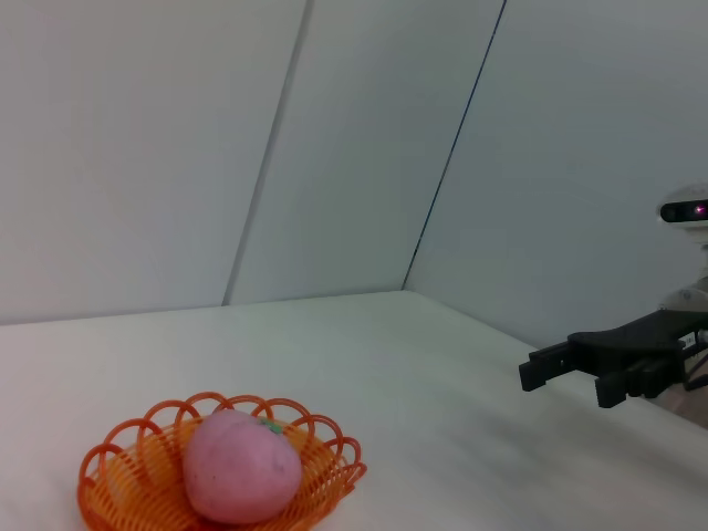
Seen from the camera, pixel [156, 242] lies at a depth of 617 mm.
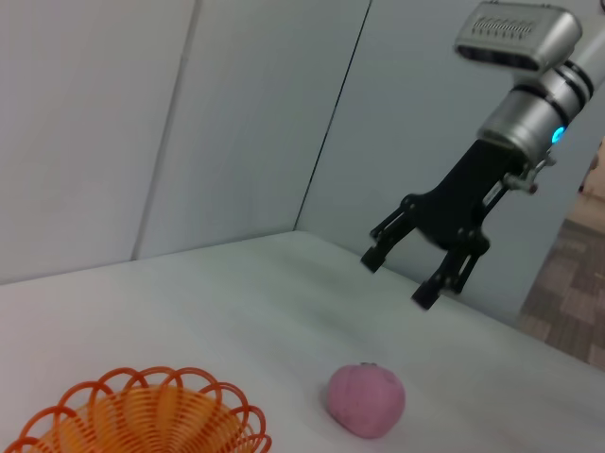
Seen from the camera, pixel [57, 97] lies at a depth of 501 mm.
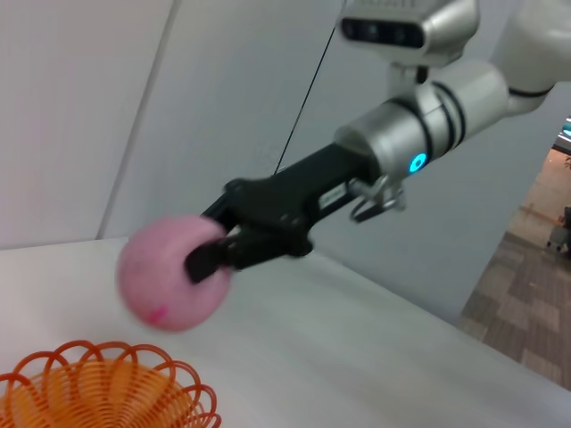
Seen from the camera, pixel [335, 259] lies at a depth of 966 mm.
